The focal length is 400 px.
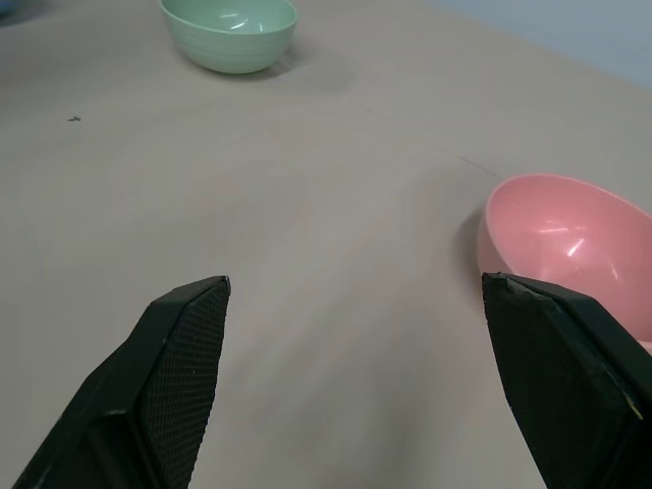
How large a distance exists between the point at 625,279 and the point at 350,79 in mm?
317

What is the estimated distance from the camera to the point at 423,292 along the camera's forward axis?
0.858 feet

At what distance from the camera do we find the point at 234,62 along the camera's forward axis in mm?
368

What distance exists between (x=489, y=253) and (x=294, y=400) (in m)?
0.134

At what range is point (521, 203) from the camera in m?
0.274

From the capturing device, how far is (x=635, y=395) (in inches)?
2.21

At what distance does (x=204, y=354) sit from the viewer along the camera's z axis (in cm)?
8.3

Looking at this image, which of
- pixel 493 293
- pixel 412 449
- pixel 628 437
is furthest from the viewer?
pixel 412 449

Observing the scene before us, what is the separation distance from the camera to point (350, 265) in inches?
10.52

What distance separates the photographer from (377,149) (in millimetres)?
361

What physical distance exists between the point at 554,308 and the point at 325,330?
16.9cm

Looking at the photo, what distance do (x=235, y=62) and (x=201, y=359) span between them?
0.349m

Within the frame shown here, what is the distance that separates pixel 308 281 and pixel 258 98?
0.700ft

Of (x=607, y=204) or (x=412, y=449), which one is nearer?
(x=412, y=449)

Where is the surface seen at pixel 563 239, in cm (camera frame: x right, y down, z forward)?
(17.7, -0.3, 28.9)

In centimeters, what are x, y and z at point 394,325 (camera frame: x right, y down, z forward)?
(4.4, 4.9, 24.0)

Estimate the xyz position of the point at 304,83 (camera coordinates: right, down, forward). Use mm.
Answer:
(-17, -168, 417)

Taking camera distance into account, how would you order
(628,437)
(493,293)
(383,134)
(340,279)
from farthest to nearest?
(383,134)
(340,279)
(493,293)
(628,437)

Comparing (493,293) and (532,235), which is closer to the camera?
(493,293)

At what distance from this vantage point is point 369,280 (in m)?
0.261

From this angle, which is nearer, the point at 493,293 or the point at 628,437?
the point at 628,437

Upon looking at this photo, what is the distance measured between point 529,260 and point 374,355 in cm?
13.2

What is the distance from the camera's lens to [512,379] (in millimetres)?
85
